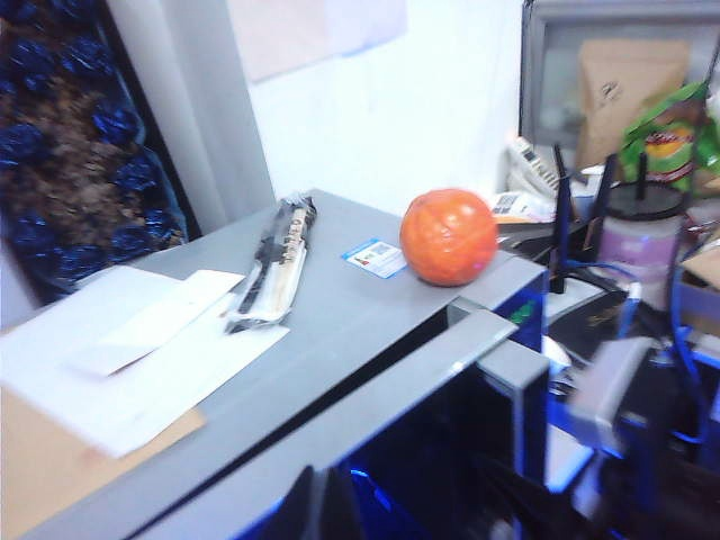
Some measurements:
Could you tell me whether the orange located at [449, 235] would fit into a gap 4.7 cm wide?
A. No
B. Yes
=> A
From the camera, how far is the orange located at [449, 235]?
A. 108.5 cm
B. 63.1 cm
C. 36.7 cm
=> C
